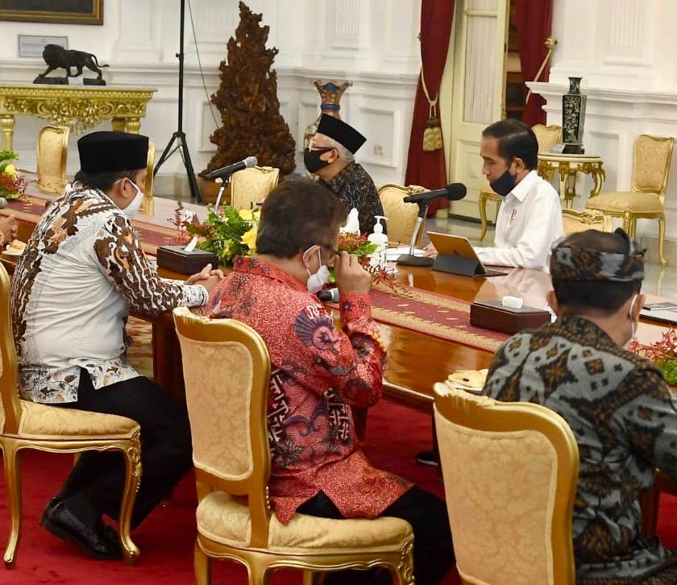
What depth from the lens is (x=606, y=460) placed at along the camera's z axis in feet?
14.3

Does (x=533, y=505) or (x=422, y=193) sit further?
(x=422, y=193)

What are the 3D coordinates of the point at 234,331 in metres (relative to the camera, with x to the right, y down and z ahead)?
(-0.22, 0.08, 5.30)

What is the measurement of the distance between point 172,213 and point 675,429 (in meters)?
7.92

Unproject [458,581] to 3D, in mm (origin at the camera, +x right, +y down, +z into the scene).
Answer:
(332, 802, 6870)

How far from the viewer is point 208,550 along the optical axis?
18.5 ft

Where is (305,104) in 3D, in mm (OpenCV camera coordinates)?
(-324, -1868, 24566)

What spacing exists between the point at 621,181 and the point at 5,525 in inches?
435

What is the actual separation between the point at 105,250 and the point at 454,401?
2705 mm

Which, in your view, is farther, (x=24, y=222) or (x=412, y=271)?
(x=24, y=222)

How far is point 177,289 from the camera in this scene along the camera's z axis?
7.27 meters

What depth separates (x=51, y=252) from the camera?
704cm

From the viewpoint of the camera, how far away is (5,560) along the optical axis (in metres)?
6.94

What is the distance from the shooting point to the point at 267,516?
5.41 metres

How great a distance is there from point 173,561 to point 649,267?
36.2 feet

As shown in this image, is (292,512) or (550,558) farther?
(292,512)

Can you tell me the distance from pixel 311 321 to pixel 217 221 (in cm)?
319

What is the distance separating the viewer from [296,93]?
24.8 meters

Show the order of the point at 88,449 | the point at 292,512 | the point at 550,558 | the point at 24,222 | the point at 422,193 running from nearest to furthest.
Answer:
the point at 550,558, the point at 292,512, the point at 88,449, the point at 422,193, the point at 24,222

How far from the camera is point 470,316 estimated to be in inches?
287

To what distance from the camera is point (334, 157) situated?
10.5m

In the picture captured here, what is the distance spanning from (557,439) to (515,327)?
2727mm

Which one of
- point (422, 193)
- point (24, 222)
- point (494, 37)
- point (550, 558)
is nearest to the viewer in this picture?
point (550, 558)
